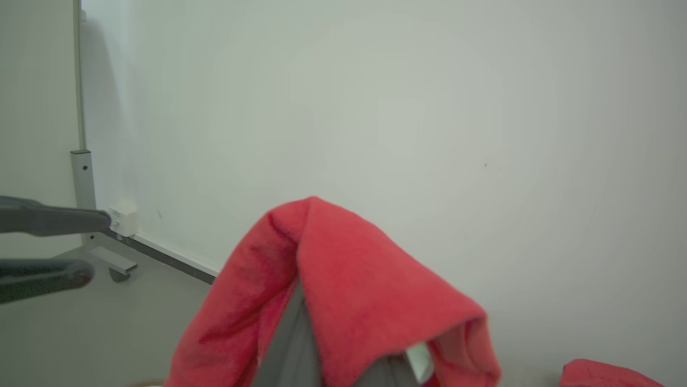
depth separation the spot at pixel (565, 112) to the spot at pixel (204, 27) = 169 millimetres.
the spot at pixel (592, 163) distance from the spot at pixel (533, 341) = 422 millimetres.
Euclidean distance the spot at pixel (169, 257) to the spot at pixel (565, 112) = 1146 millimetres.
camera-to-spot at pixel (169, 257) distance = 898 millimetres.
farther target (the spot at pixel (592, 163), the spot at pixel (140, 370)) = The spot at pixel (140, 370).
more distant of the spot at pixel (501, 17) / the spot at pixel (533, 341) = The spot at pixel (533, 341).
